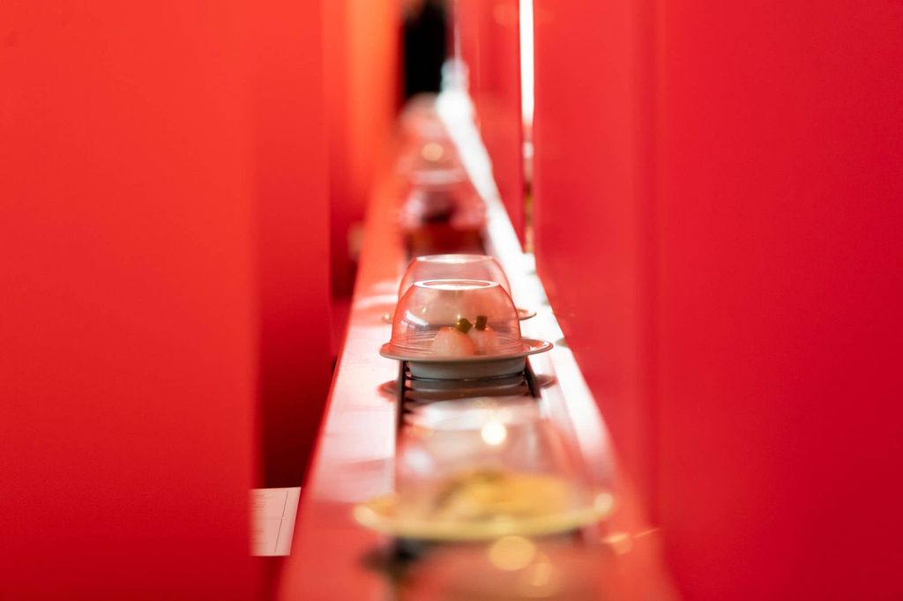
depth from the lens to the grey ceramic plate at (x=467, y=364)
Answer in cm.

141 cm

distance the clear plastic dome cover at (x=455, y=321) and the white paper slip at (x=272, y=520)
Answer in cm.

23 cm

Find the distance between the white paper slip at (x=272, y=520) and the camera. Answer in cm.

141 cm

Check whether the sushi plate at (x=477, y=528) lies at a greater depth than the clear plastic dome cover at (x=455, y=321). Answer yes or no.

no

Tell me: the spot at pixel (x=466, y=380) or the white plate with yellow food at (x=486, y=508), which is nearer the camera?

the white plate with yellow food at (x=486, y=508)

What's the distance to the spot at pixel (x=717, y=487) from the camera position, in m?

1.24 m

